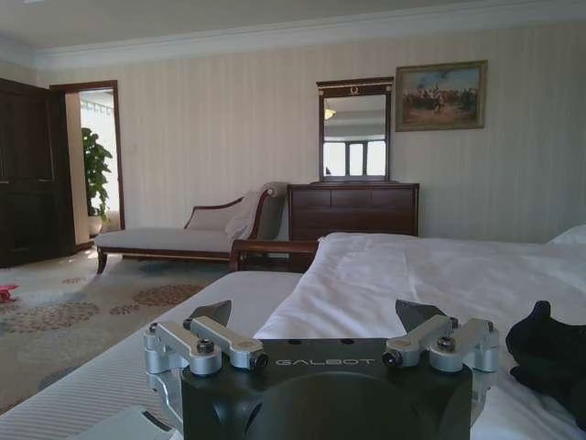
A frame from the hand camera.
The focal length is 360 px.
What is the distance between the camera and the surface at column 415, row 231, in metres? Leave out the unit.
3.10
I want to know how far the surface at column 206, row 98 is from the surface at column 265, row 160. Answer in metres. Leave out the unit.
0.93
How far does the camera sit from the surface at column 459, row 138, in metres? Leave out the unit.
3.38
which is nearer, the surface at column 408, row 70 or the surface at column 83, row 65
surface at column 408, row 70
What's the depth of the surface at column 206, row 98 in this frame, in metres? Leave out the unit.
3.87
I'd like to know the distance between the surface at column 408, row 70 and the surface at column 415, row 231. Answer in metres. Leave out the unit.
1.55
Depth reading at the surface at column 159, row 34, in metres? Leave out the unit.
3.77
